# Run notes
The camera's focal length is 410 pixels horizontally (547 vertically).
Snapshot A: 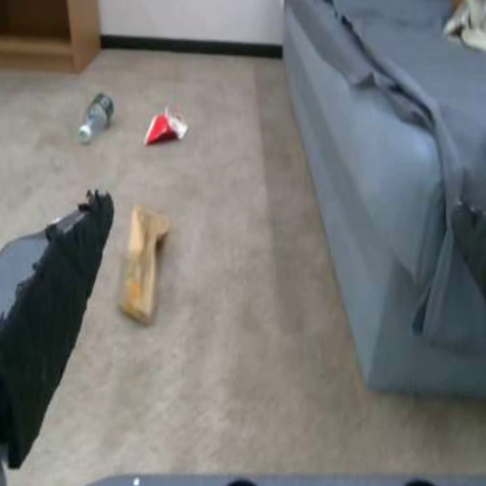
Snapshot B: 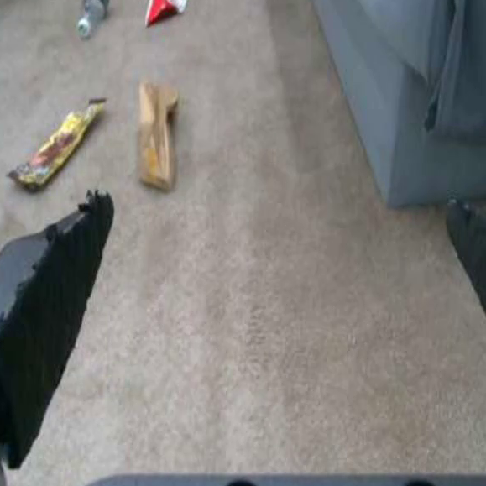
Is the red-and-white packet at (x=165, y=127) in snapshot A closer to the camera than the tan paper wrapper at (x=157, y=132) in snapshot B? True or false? False
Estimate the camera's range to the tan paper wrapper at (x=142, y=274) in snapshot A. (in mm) 652 mm
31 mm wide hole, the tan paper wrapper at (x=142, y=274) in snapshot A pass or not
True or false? False
